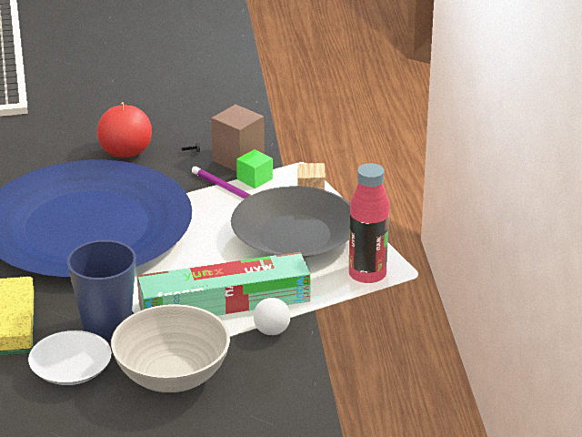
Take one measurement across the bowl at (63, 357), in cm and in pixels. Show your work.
True span ~ 8.8 cm
Endpoints: (29, 357), (110, 357)
Apparent span = 110 - 29 = 81 px
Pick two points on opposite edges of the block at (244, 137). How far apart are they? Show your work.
True span ~ 6.7 cm
Endpoints: (212, 139), (263, 137)
Apparent span = sqrt((263 - 212)**2 + (139 - 137)**2) = 51 px
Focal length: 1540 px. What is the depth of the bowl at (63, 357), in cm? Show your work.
Distance = focal length * true span / apparent span = 1540 * 8.8 / 81 = 167.3 cm
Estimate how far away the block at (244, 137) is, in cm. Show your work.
Distance = focal length * true span / apparent span = 1540 * 6.7 / 51 = 202.3 cm
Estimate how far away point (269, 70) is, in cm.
358.2
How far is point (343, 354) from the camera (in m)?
2.698
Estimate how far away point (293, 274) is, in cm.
175.8
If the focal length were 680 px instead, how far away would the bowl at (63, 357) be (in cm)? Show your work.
Distance = focal length * true span / apparent span = 680 * 8.8 / 81 = 73.9 cm
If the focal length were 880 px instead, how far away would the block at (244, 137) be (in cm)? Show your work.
Distance = focal length * true span / apparent span = 880 * 6.7 / 51 = 115.6 cm
